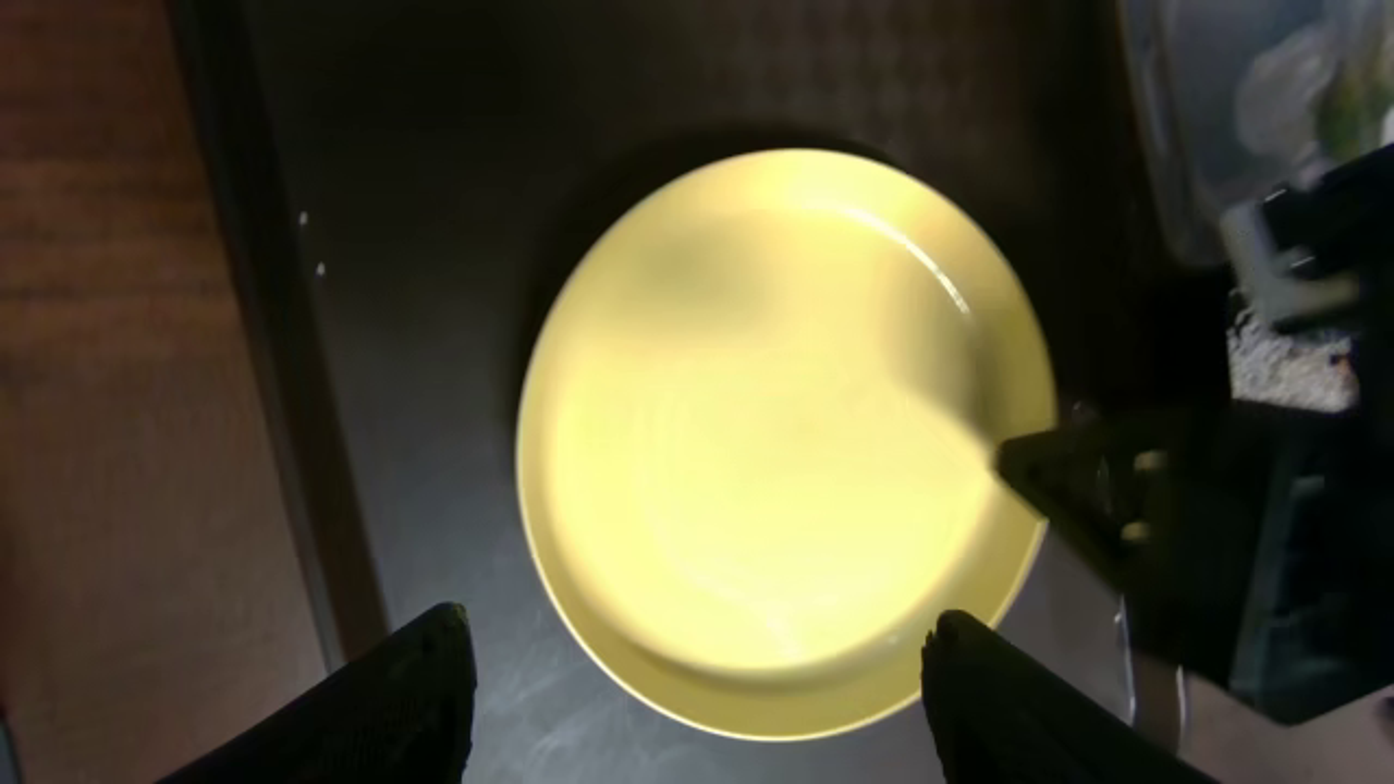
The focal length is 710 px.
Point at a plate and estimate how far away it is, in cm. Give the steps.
Location: (791, 362)
Endpoints: (755, 736), (812, 151)
Size in the image = √((812 - 755)² + (736 - 151)²) = 588 px
True size ≈ 18.8 cm
Distance from the camera = focal length · true size / size in the image = 710 · 18.8 / 588 = 22.7 cm
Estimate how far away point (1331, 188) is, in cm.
17.6
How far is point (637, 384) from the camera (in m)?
0.219
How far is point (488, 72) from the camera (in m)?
0.207
